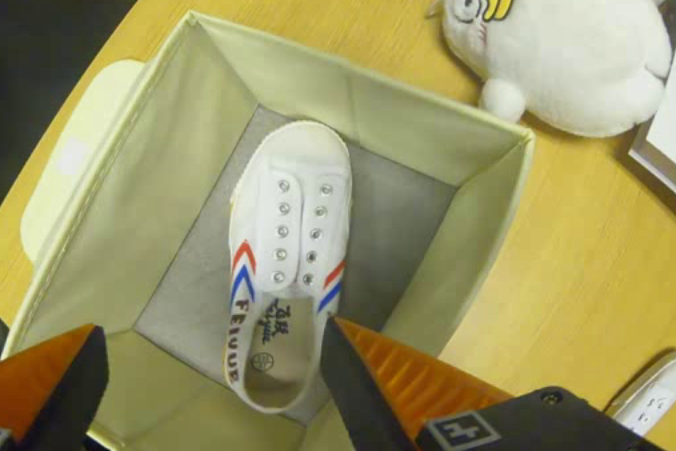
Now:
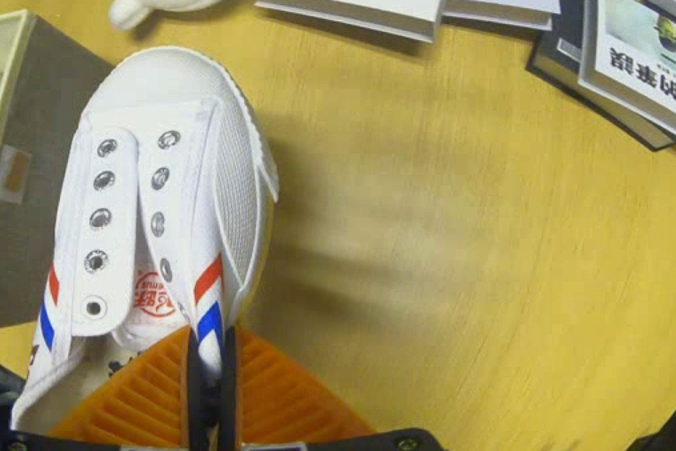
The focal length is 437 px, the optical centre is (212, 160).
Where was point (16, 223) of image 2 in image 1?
hidden
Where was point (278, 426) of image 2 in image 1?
on the gripper
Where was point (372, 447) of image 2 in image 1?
on the gripper
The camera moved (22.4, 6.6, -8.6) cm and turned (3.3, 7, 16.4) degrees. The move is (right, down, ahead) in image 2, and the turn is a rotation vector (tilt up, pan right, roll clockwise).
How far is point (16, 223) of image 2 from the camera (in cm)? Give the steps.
Match in image 1: hidden, so can't triangulate
Depth ≈ 28.6 cm
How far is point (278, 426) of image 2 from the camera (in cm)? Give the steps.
Match in image 1: it moves with the camera, so can't triangulate
Depth ≈ 8.2 cm
